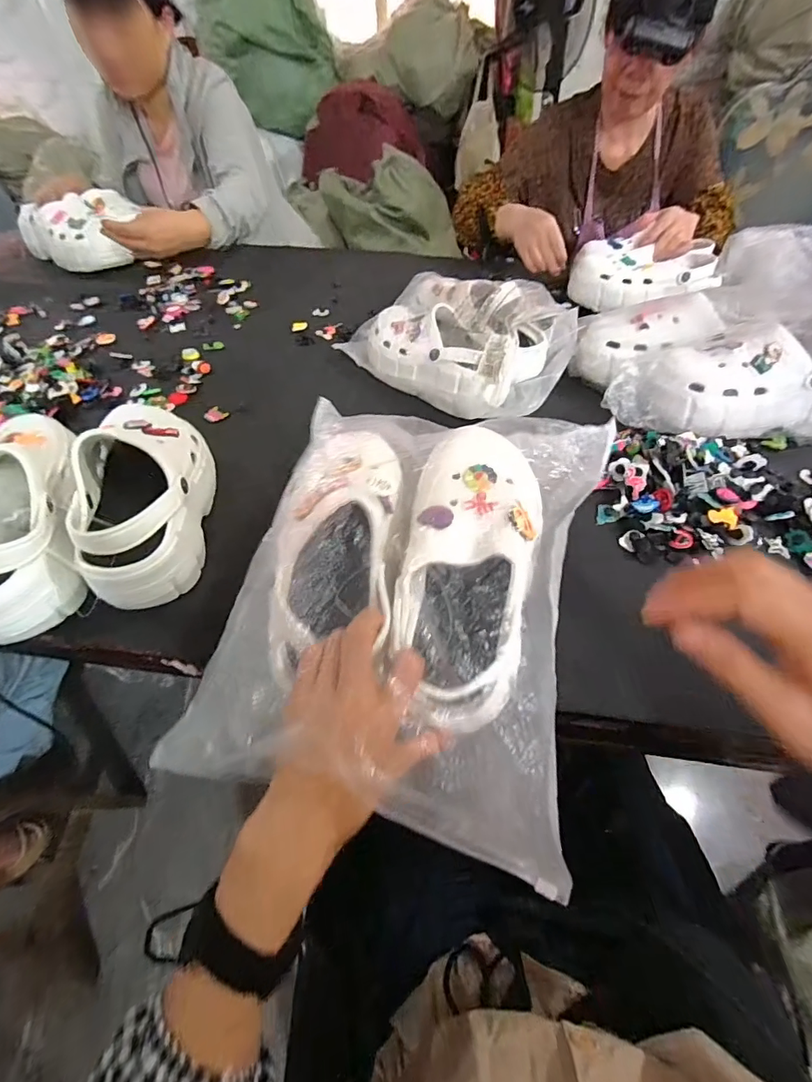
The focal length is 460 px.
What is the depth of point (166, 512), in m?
0.415
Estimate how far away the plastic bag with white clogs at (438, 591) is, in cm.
36.2
